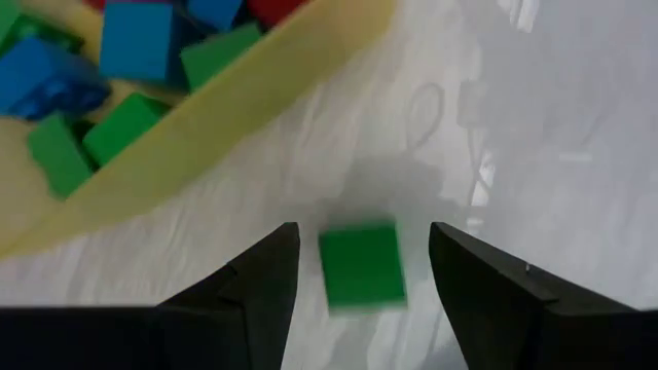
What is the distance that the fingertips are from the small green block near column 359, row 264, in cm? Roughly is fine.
Around 2 cm to the small green block near column 359, row 264.

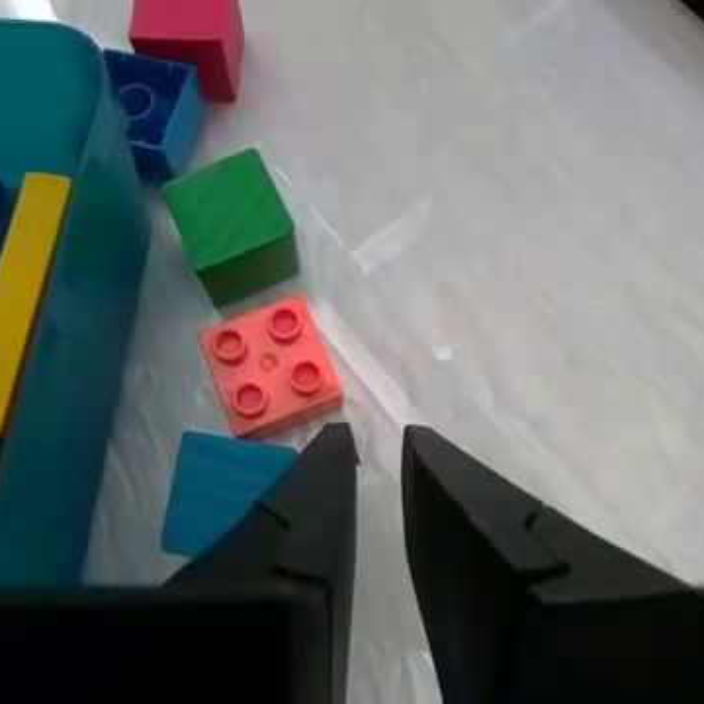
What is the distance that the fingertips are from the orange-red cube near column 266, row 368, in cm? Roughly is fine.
Around 7 cm to the orange-red cube near column 266, row 368.

